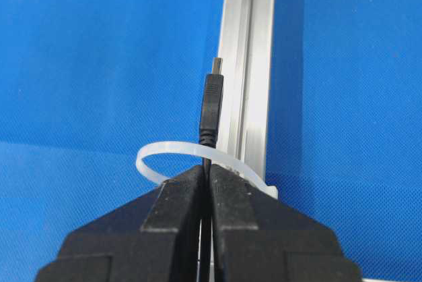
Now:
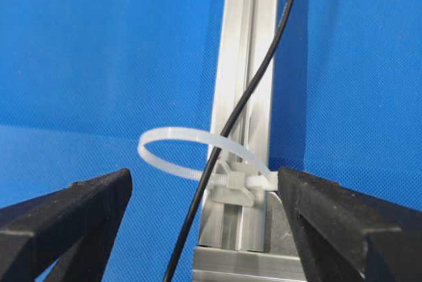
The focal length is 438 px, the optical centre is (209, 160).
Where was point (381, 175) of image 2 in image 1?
[377, 190]
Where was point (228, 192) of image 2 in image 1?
hidden
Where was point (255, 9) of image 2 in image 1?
[251, 28]
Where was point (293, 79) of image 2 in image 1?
[289, 97]
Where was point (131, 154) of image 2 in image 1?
[129, 169]
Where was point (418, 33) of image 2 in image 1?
[411, 51]
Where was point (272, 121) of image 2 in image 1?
[268, 137]
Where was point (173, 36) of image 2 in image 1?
[171, 55]
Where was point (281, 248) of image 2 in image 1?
hidden
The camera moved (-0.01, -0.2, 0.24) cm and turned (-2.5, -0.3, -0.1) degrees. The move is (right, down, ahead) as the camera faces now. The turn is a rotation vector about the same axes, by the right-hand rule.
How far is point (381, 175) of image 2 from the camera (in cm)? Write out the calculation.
Same point in image 1: (377, 190)
Lens distortion: small
Without the rotation = (377, 190) rotated by (2.5, 0.3, 0.1) degrees = (379, 171)
Shift in y = 171 - 175 = -4 px, too small to triangulate
Estimated depth ≈ 23.3 cm
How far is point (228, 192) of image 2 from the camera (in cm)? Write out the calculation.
Same point in image 1: hidden, so can't triangulate
Estimated depth ≈ 19.6 cm
